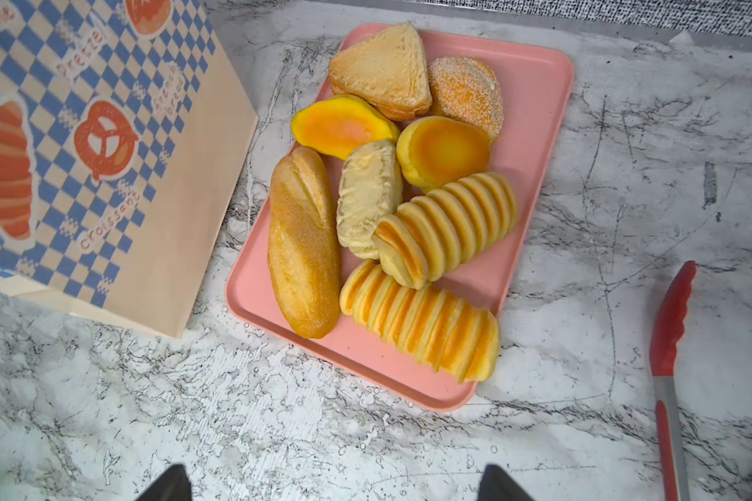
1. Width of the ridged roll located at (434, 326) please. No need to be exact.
6 cm
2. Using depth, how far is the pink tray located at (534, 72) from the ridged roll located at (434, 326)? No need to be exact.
30 cm
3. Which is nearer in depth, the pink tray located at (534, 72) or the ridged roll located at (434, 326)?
The ridged roll
